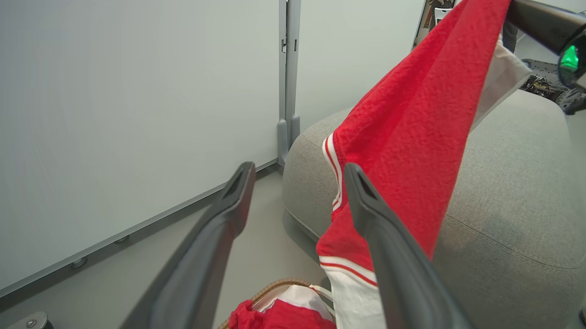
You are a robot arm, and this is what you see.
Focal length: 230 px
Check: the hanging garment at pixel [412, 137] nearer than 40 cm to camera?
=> yep
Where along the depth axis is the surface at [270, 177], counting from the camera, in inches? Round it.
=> 35 in
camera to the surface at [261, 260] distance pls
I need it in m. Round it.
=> 0.60 m
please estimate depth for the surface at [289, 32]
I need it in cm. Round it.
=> 69 cm
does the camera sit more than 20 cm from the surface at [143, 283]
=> yep
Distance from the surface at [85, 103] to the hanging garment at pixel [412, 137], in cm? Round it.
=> 56 cm
